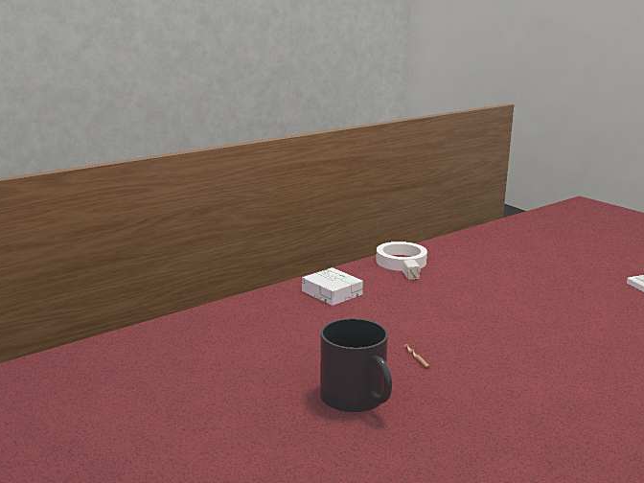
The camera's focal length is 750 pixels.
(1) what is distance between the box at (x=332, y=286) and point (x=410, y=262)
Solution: Somewhere around 19.3 centimeters.
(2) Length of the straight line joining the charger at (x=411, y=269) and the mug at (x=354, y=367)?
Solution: Close to 46.7 centimeters.
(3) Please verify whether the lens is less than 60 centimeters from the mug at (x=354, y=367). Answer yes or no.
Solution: No.
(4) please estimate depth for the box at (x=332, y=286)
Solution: Roughly 129.9 centimeters.
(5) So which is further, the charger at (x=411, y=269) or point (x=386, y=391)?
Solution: The charger at (x=411, y=269), it's more distant.
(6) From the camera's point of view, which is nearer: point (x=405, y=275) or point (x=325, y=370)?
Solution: Should be point (x=325, y=370).
